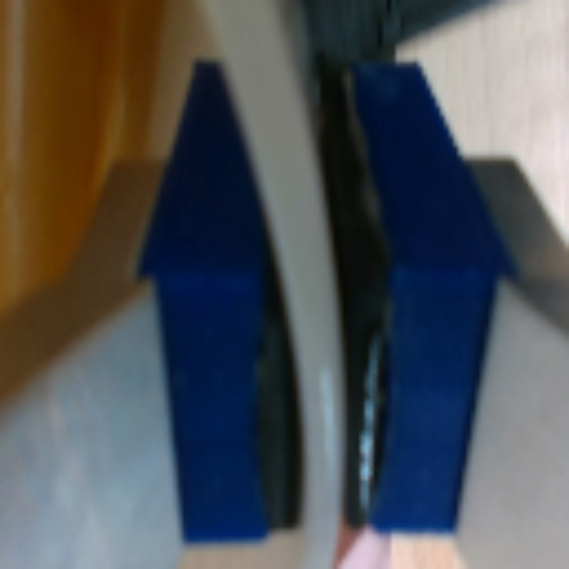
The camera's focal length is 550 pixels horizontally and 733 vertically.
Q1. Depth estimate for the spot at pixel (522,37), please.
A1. 12.4 inches.

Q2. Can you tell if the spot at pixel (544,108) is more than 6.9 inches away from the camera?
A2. Yep.

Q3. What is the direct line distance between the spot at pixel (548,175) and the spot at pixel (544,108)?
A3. 1.2 inches.

